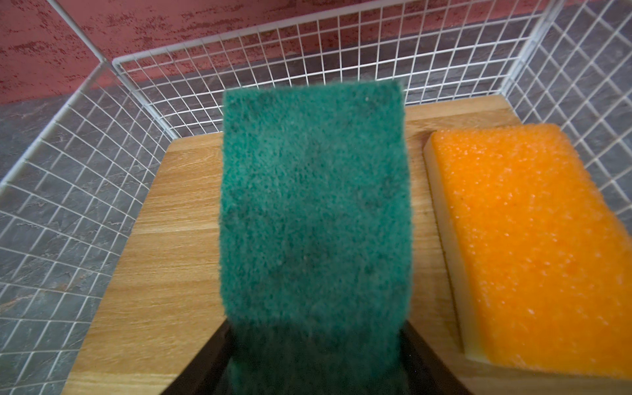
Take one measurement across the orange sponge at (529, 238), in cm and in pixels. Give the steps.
Physical size: about 11.7 cm
Edge pixels: (523, 125), (537, 371)
Apparent size = sqrt((537 - 523)^2 + (371 - 125)^2) = 246 px
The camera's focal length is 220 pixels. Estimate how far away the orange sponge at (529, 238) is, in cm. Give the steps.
Distance = focal length * physical size / apparent size = 220 * 11.7 / 246 = 10.5 cm
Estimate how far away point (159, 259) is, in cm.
14.9
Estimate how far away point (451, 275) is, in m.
0.12
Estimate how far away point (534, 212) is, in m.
0.11
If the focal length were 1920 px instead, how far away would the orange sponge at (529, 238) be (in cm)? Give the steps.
Distance = focal length * physical size / apparent size = 1920 * 11.7 / 246 = 91.3 cm
